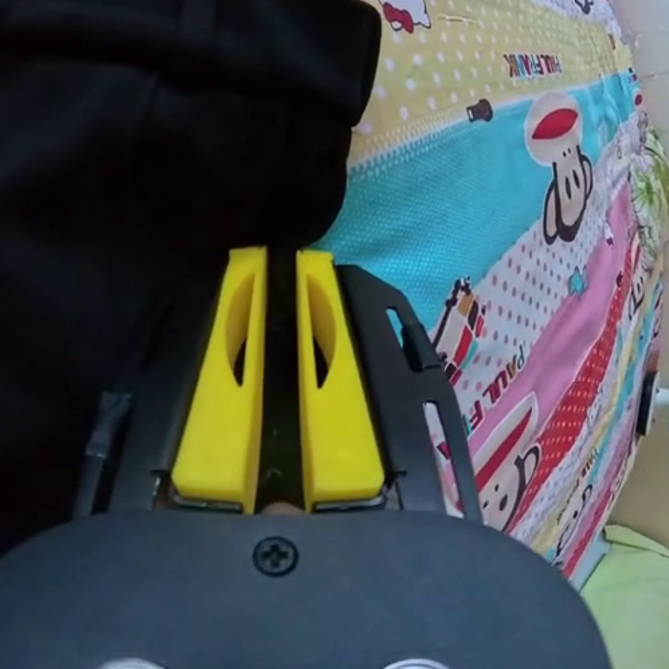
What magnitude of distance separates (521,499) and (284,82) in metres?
0.46

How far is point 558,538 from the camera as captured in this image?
567 millimetres

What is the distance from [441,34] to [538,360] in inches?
11.91

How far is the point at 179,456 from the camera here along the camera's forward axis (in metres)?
0.07

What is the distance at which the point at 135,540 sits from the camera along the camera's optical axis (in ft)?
0.15

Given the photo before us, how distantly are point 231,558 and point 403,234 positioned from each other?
17.9 cm

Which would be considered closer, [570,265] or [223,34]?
[223,34]

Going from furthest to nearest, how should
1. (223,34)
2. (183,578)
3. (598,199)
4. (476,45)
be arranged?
(598,199), (476,45), (223,34), (183,578)

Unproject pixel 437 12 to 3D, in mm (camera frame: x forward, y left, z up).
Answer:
(194, -81, 212)

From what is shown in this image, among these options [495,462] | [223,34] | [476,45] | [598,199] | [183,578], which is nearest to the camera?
[183,578]

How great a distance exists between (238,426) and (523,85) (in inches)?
14.93

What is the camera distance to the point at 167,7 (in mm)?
85

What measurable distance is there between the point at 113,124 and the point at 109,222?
3.2 cm

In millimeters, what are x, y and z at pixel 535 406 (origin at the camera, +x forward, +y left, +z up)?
(364, -206, -78)

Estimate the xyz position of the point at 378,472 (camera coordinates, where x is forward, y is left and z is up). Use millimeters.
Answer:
(69, -8, -25)

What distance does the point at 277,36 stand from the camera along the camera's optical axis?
10.7cm

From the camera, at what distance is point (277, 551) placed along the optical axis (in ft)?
0.17

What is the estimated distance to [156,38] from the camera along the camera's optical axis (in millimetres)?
87

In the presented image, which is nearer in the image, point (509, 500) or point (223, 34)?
point (223, 34)

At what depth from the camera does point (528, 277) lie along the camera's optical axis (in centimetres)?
32.0

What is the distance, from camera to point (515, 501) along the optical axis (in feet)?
1.24

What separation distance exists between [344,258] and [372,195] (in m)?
0.04

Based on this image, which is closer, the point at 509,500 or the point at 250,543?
the point at 250,543
